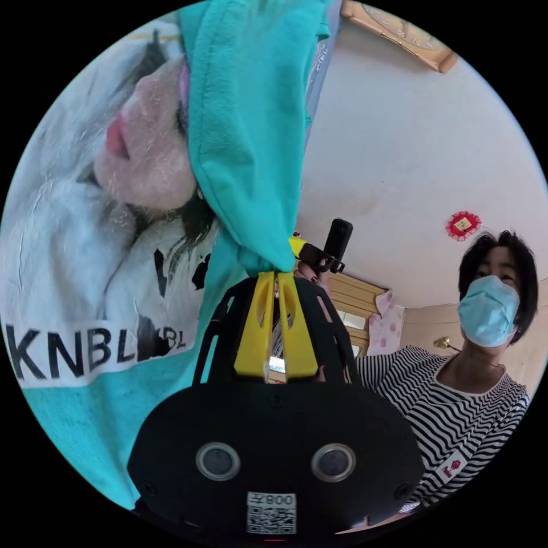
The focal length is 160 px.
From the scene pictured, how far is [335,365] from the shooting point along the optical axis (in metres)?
0.062

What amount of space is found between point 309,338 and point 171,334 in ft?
0.328

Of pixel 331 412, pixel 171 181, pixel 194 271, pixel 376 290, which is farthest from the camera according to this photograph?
pixel 376 290

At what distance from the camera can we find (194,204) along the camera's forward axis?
94 mm

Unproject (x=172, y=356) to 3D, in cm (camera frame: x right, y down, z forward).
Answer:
(-8.3, 6.1, 10.2)

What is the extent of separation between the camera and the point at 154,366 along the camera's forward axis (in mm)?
81

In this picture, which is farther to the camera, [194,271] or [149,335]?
[194,271]

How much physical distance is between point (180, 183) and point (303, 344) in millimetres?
110

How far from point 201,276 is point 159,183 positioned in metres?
0.089

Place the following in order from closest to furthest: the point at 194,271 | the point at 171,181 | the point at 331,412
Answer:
the point at 331,412 < the point at 171,181 < the point at 194,271

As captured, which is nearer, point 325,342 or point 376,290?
point 325,342

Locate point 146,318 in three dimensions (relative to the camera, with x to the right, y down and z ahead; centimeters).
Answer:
(-7.7, 2.3, 7.5)

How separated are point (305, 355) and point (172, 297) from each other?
9.5 centimetres

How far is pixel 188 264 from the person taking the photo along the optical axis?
0.111 meters

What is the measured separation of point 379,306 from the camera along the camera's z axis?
1.413 meters

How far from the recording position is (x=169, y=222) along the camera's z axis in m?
0.077

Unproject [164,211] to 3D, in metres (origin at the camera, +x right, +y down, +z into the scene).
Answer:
(-0.061, -0.037, 0.070)

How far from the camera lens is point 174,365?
0.104 metres

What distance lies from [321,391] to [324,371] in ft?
0.041

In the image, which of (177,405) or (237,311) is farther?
(237,311)

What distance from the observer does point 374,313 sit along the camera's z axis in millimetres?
1428

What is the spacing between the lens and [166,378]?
9.3 centimetres

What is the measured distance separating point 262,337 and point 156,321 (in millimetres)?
71
